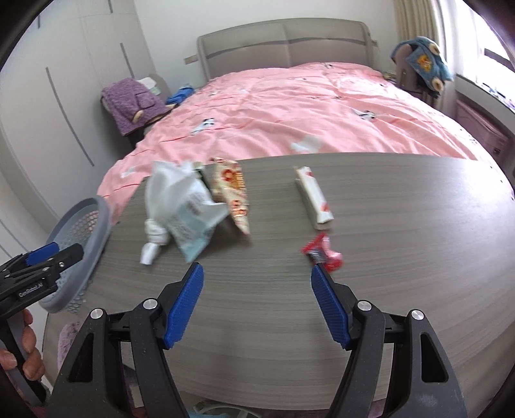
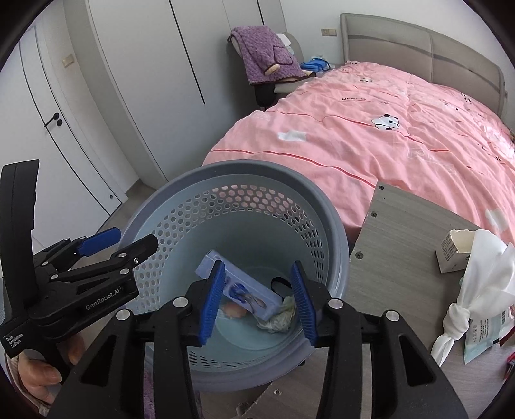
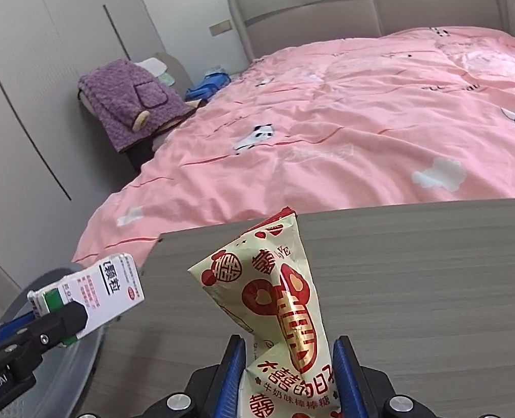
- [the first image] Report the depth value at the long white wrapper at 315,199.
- Around 19.7 centimeters.
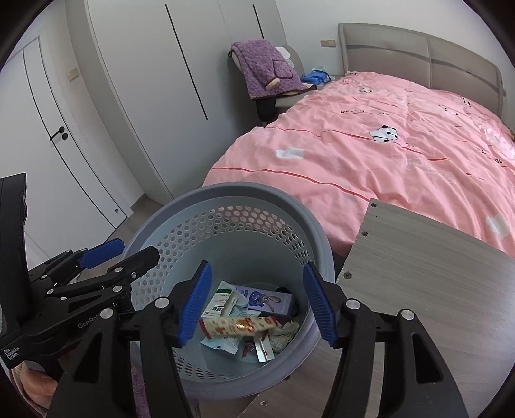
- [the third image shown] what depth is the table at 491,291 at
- Looks like 15.3 centimeters.
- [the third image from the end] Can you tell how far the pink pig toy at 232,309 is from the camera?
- Approximately 36.4 centimeters.
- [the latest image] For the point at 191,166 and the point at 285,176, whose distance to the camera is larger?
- Probably the point at 191,166.
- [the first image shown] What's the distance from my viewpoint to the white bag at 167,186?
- Roughly 18.9 centimeters.
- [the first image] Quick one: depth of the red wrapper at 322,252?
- Somewhere near 16.2 centimeters.
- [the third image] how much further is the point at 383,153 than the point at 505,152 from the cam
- Something like 11.1 centimeters.
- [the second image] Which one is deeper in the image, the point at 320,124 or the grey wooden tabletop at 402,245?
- The point at 320,124 is further away.
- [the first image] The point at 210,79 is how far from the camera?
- Estimated at 175.4 centimeters.
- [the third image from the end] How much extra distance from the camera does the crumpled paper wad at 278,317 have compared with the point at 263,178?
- Roughly 6.3 centimeters farther from the camera.
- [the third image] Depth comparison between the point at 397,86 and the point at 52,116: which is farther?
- The point at 52,116 is deeper.
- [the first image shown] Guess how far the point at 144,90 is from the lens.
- The camera is 117.2 centimeters from the point at 144,90.
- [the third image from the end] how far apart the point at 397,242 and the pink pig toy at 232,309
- Close to 32.1 centimeters.
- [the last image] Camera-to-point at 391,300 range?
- It's 14.3 centimeters away.
